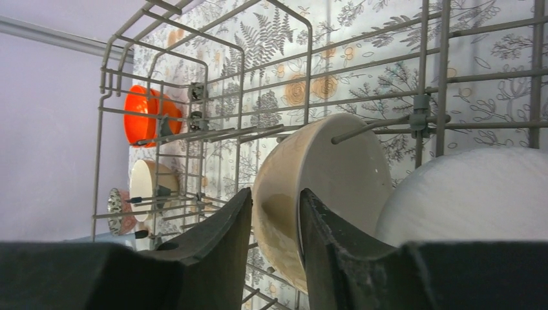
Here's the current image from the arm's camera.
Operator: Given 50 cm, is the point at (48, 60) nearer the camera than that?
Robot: No.
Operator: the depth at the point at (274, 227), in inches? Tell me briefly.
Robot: The point at (274, 227) is at a depth of 5.6 in.
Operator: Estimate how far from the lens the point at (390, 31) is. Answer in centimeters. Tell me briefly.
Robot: Measured from the camera, the point at (390, 31) is 25.4 cm away.
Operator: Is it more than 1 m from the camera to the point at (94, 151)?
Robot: No.
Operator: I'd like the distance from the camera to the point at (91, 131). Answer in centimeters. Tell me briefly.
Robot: Looking through the camera, the point at (91, 131) is about 74.0 cm away.
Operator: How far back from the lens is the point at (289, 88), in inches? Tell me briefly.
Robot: The point at (289, 88) is at a depth of 13.5 in.
